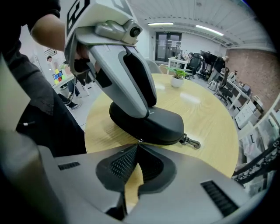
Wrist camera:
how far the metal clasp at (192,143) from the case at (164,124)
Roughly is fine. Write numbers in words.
Nine centimetres
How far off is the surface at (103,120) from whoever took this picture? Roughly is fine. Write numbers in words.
Seventeen centimetres
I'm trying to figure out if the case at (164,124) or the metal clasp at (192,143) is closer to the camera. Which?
The case
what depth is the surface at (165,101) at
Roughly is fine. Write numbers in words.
Twenty-one centimetres
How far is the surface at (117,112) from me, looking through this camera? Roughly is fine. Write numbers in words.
Thirteen centimetres
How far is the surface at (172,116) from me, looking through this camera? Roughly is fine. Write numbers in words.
Ten centimetres
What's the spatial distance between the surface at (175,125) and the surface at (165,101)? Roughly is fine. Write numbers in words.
Fourteen centimetres
